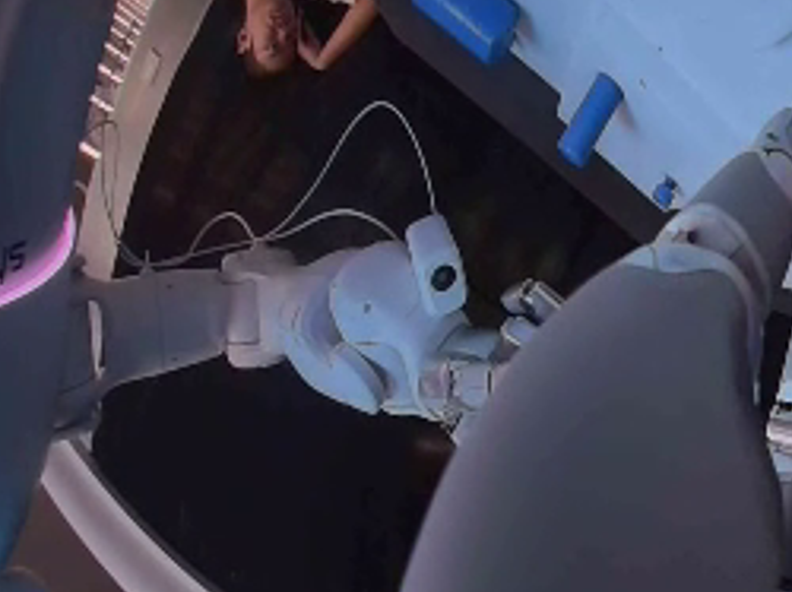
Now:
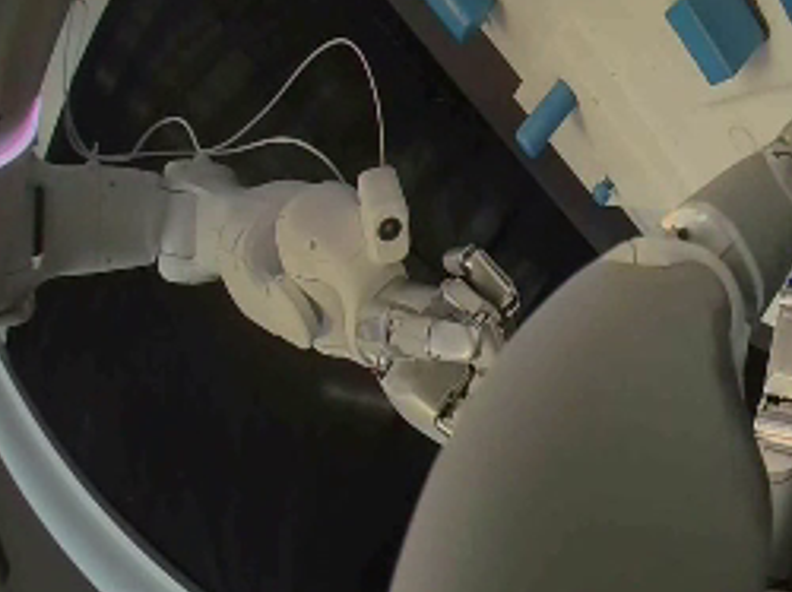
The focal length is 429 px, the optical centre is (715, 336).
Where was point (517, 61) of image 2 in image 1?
[553, 74]
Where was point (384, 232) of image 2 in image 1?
[439, 282]
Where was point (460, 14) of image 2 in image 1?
[482, 33]
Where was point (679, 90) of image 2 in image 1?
[743, 32]
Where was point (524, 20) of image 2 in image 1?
[551, 21]
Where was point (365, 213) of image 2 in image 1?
[417, 266]
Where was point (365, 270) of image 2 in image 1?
[424, 324]
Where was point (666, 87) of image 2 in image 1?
[726, 38]
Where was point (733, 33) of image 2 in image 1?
out of view
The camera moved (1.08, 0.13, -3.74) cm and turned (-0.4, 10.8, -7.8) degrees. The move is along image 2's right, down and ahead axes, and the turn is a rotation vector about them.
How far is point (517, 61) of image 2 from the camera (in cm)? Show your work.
In image 1: (553, 74)
Lens distortion: too large to triangulate
Estimated depth ≈ 26.9 cm
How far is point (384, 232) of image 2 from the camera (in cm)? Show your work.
In image 1: (439, 282)
Lens distortion: too large to triangulate
Estimated depth ≈ 25.2 cm
